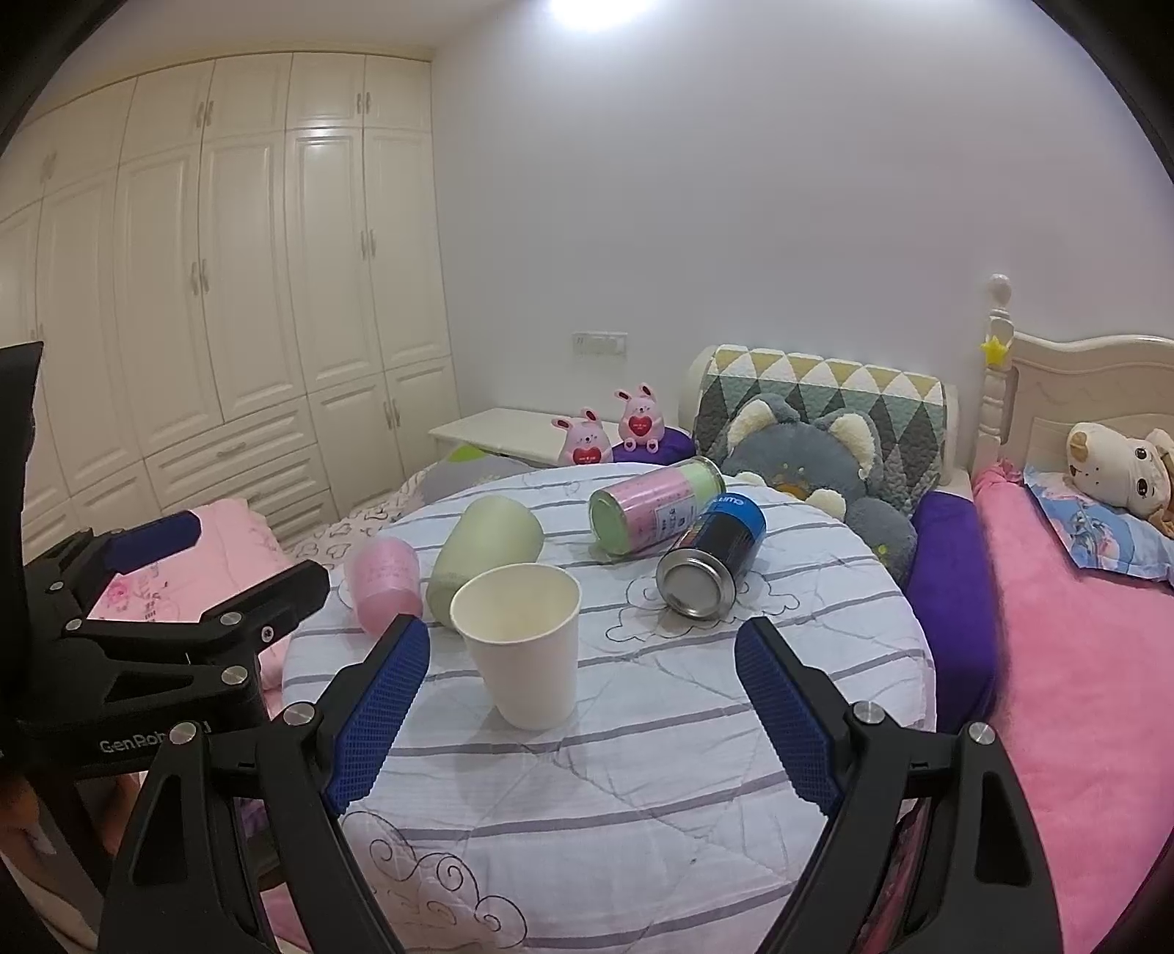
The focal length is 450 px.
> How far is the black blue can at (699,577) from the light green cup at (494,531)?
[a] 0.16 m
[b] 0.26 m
a
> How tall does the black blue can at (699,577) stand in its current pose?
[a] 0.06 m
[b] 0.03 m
a
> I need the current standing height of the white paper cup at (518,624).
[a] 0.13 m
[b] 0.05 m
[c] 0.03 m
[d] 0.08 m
d
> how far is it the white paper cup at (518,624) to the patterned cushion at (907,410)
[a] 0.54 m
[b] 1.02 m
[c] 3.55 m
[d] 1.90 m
b
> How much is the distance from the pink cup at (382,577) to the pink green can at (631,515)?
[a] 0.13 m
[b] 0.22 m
b
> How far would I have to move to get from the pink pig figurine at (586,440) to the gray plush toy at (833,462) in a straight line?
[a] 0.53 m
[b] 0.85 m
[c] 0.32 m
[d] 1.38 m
a
